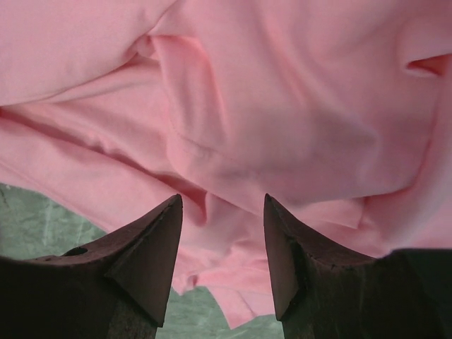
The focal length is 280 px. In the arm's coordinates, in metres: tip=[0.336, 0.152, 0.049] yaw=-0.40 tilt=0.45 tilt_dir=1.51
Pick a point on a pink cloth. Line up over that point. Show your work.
Pink cloth: at (313, 104)
Going straight down, the gripper lands at: (233, 172)
Error right in the image ≈ 0.046 m
Error up in the image ≈ 0.045 m
Image right, in the arm's axes = (cos(yaw), sin(yaw)) = (cos(-0.40), sin(-0.40)) = (0.921, -0.389)
Image up, in the arm's axes = (-sin(yaw), cos(yaw)) = (0.389, 0.921)
Move = error right × image right + error up × image up = 0.046 × (0.921, -0.389) + 0.045 × (0.389, 0.921) = (0.060, 0.024) m
New position = tip + move = (0.336, 0.152) + (0.060, 0.024) = (0.396, 0.176) m
Distance to move = √(0.060² + 0.024²) = 0.065 m
Lined up before moving (within 0.02 m)? 0.065 ≥ 0.02, so no
